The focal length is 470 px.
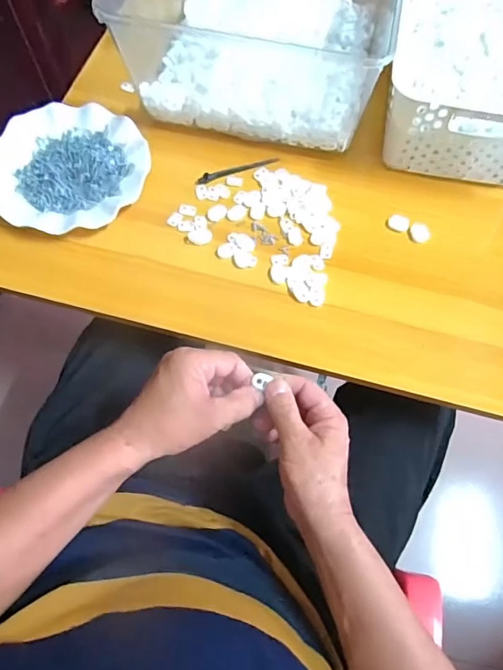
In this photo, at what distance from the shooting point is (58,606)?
0.34 meters

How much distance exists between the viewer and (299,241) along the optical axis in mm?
540

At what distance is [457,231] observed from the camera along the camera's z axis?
0.54 metres

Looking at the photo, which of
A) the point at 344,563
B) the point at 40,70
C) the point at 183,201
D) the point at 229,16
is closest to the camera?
the point at 344,563

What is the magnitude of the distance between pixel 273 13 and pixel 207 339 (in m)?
0.46

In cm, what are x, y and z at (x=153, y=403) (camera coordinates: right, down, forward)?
(-7.6, 5.4, 37.1)

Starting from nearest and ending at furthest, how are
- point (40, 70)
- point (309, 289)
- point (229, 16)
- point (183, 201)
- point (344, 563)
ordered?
point (344, 563)
point (309, 289)
point (183, 201)
point (229, 16)
point (40, 70)

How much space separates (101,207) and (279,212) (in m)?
0.20

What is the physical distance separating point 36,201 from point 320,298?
33.2 centimetres

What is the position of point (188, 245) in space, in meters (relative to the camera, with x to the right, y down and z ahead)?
(-0.069, -0.099, 0.537)

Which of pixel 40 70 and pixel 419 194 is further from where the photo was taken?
pixel 40 70

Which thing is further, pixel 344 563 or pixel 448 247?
pixel 448 247

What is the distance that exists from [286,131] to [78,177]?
24.4 centimetres

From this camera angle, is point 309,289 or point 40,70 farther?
point 40,70

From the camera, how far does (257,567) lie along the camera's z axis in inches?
17.06

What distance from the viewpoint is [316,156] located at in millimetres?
590

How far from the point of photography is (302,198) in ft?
1.85

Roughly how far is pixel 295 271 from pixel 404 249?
0.13m

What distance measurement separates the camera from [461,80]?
1.733 feet

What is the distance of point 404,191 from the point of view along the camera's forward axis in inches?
22.41

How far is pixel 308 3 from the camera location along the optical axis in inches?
25.77

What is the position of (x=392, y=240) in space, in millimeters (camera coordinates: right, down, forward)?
(162, -108, 542)

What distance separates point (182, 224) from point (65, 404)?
0.24 metres
